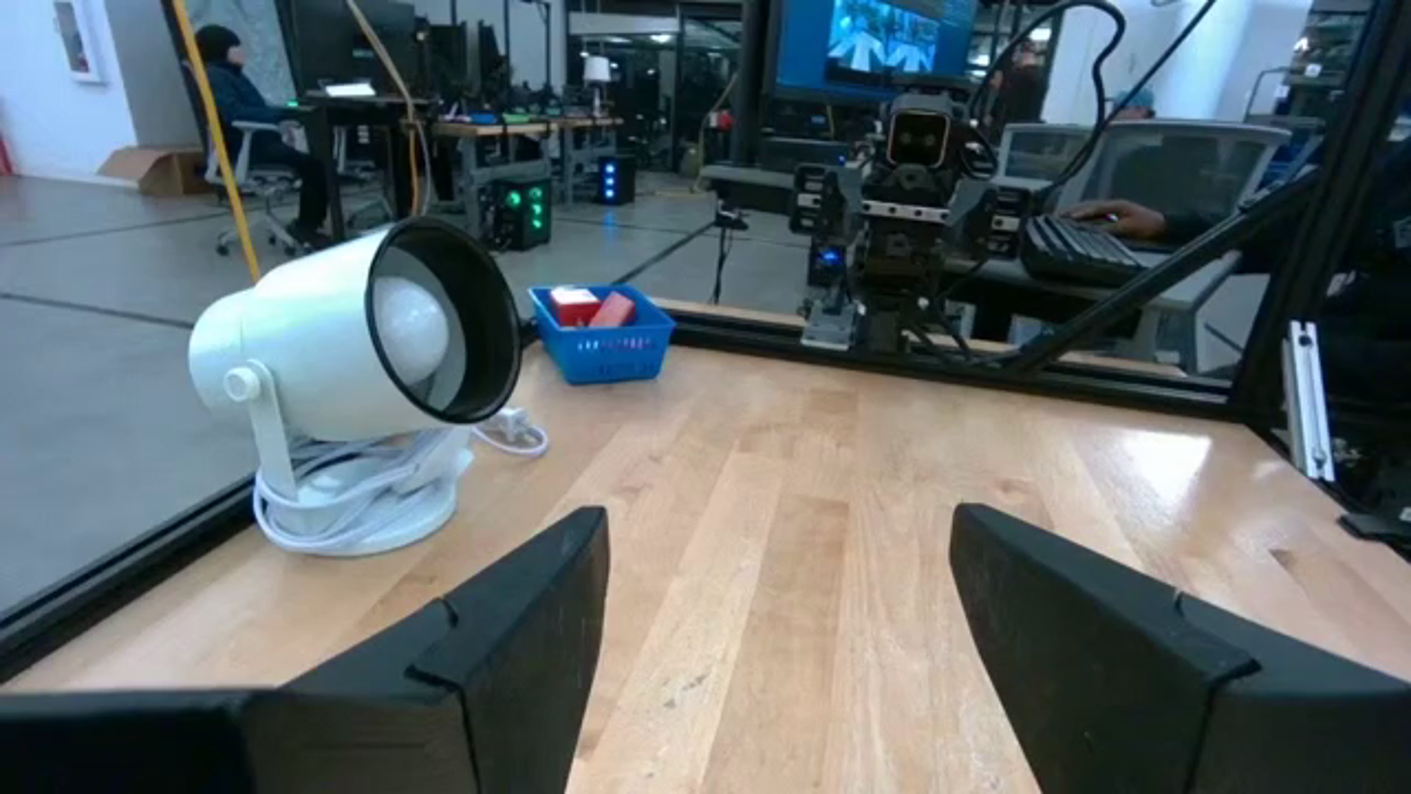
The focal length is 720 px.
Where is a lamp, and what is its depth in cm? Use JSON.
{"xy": [360, 351], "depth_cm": 32.7}
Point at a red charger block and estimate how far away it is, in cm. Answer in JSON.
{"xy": [614, 316], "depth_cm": 69.4}
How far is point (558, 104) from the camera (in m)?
4.83
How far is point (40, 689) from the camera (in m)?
0.31
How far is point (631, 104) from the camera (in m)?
4.97
